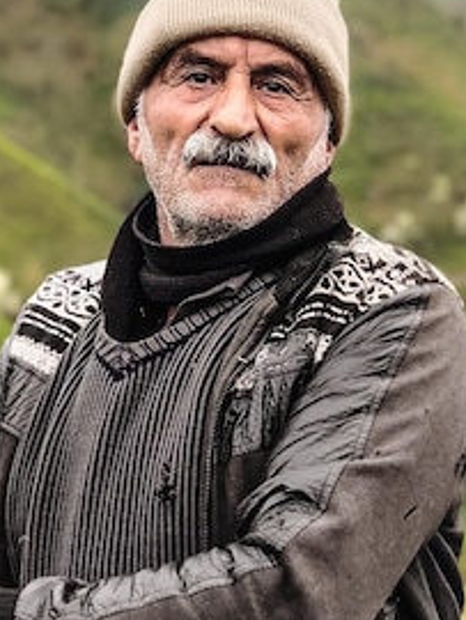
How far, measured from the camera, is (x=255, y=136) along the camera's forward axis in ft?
6.88

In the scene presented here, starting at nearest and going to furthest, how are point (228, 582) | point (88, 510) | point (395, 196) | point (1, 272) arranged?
point (228, 582) → point (88, 510) → point (1, 272) → point (395, 196)

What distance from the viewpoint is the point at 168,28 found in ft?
7.10

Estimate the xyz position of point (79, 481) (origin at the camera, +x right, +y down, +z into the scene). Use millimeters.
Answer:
(-259, 287, 2033)

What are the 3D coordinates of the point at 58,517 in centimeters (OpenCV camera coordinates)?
(-30, 35, 205)

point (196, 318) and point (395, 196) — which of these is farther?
point (395, 196)

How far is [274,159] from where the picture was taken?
6.90 feet

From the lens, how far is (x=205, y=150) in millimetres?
2090

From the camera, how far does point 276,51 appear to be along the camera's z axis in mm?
2163

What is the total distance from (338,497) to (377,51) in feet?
262

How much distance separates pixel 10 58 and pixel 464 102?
94.1 feet

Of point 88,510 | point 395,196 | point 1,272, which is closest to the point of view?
point 88,510

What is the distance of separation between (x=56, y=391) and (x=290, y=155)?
591 mm

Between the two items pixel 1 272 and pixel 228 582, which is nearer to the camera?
pixel 228 582

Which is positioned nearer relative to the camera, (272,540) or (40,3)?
(272,540)

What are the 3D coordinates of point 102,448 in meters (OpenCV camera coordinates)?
(-0.22, 0.23, 2.02)

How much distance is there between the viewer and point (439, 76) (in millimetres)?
79132

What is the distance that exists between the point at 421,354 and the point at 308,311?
0.20 metres

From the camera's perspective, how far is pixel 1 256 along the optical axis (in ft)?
177

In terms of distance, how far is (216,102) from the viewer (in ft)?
7.02

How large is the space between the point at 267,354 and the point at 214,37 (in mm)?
605

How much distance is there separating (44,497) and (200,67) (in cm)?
82

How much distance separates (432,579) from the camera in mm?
2001
